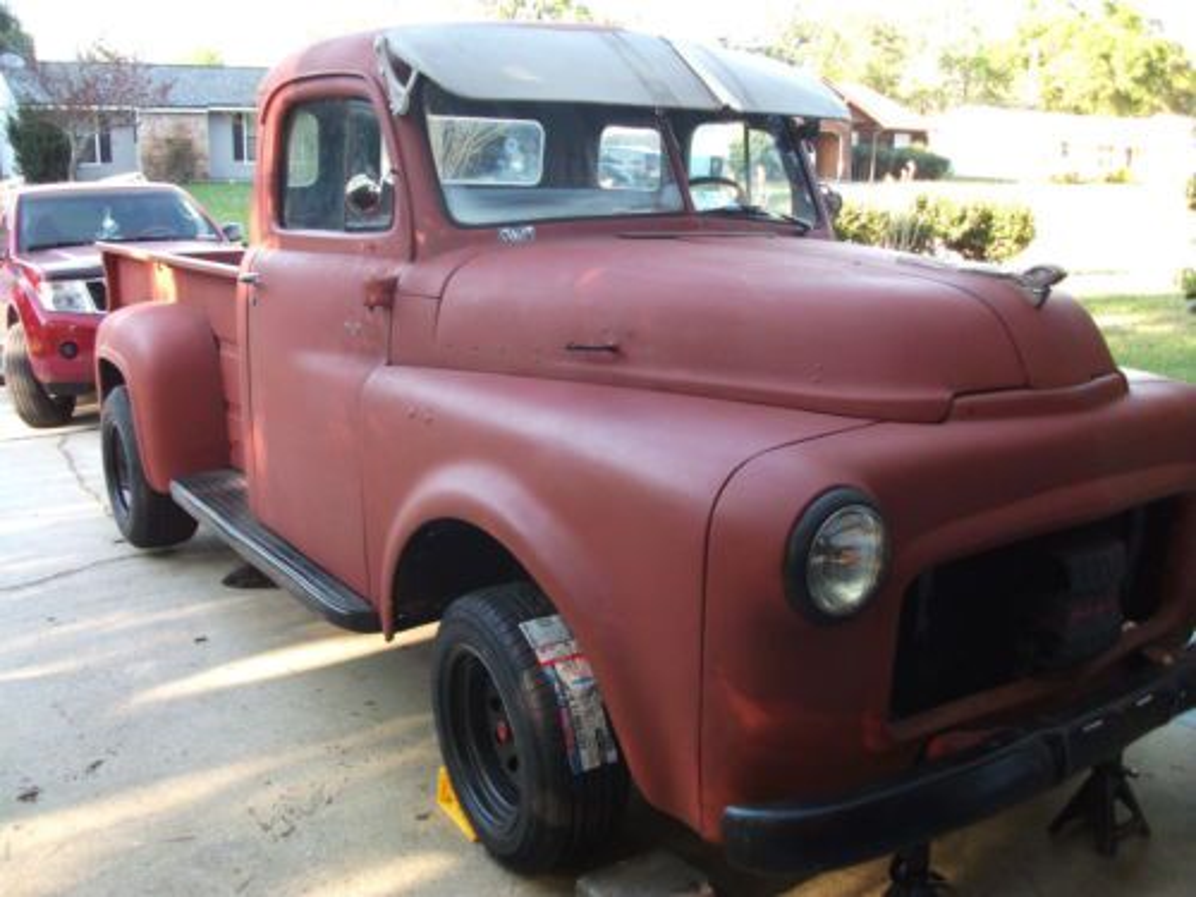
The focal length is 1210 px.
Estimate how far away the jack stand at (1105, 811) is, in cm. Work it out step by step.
Edge pixels: (1118, 755), (1057, 836)
True size ≈ 25.7 cm
Apparent size = √((1118 - 1057)² + (836 - 755)²) = 101 px
Distance = focal length · true size / apparent size = 1210 · 25.7 / 101 = 307.9 cm
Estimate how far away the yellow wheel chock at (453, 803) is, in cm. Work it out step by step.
Edge pixels: (439, 767), (474, 842)
True size ≈ 22.5 cm
Apparent size = √((474 - 439)² + (842 - 767)²) = 83 px
Distance = focal length · true size / apparent size = 1210 · 22.5 / 83 = 328.0 cm
